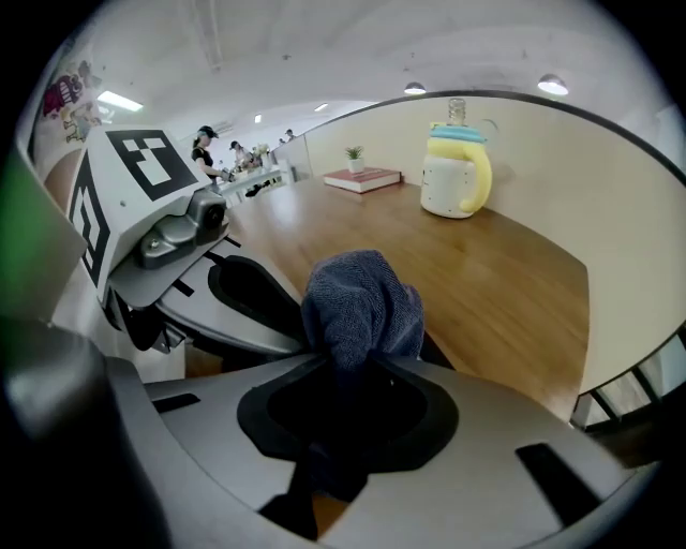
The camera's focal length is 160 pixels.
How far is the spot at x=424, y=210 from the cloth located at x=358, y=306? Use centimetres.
roughly 29.6 cm
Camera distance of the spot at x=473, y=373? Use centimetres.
roughly 9.8 cm
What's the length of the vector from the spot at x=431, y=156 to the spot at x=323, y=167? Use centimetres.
roughly 90.4 cm
